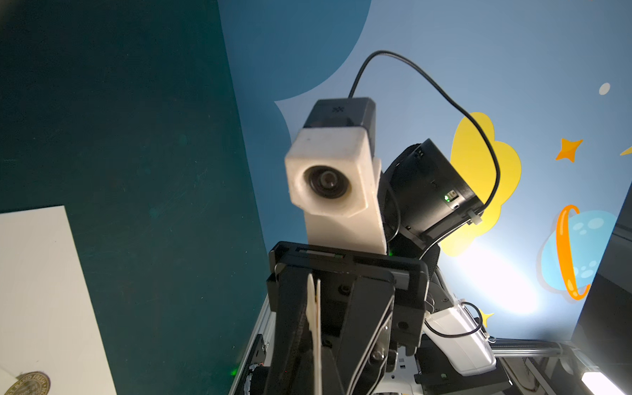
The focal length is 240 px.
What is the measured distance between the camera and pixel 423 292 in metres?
0.131

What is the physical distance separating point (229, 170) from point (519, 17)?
0.655 m

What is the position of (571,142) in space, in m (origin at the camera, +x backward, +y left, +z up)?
(-0.568, -0.603, 0.120)

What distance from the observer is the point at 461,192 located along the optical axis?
6.96 inches

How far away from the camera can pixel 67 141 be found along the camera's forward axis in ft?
0.645

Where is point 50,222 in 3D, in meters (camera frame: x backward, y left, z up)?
(-0.176, 0.198, -0.017)

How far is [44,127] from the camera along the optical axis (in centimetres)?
18.2

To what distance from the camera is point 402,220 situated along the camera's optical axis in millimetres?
191

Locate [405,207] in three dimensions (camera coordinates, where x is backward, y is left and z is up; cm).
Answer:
(-19.0, -7.2, -0.9)

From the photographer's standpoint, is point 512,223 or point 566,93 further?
point 512,223

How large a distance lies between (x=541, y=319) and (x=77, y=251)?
3.544 ft

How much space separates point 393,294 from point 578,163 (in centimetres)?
76.5

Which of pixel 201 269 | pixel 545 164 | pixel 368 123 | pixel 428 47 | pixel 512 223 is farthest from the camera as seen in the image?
pixel 512 223

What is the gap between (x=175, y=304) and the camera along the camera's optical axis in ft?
0.967

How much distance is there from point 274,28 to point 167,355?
1.888ft

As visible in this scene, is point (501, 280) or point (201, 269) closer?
point (201, 269)

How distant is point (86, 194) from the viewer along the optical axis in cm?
20.5

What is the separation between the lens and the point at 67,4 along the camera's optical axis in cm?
21.2

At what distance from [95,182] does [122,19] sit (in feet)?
0.556

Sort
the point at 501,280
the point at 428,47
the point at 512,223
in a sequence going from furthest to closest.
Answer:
the point at 501,280 → the point at 512,223 → the point at 428,47

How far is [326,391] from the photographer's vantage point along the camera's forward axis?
0.067m

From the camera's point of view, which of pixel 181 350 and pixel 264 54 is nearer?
pixel 181 350

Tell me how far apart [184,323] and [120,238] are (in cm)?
14.4
